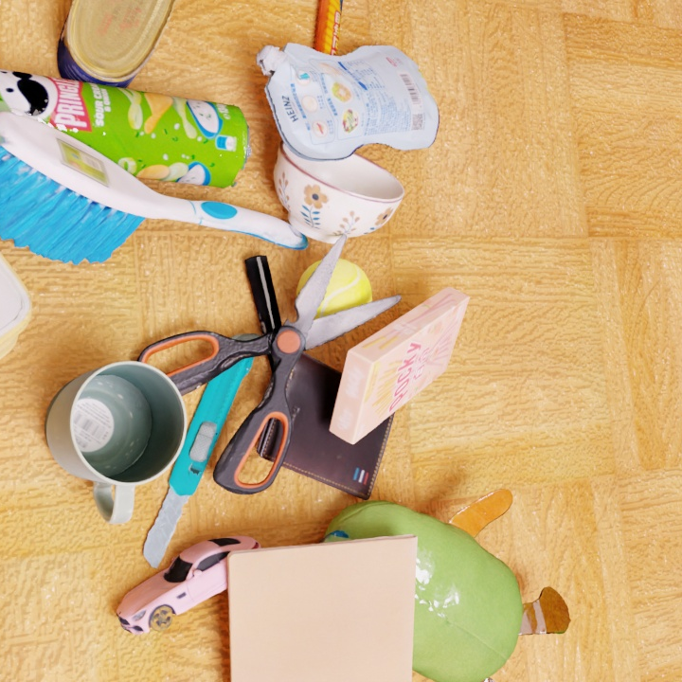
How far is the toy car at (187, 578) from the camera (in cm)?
67.0
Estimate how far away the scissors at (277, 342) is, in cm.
69.9
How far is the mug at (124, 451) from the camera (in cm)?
62.9
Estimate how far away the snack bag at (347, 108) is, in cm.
76.2
